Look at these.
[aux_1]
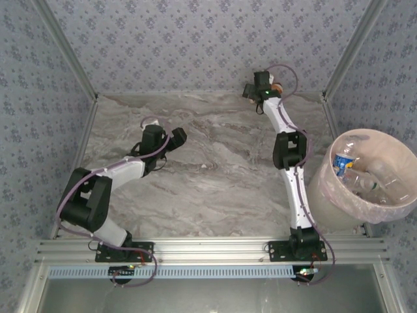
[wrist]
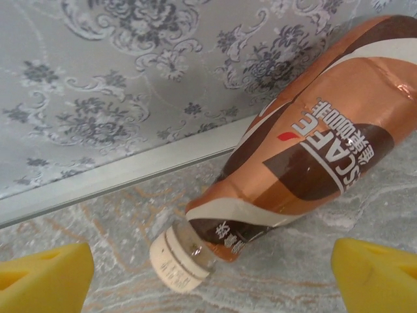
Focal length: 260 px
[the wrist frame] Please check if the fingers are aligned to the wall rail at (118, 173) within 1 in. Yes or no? no
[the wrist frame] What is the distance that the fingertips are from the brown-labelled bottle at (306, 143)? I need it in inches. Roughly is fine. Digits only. 2
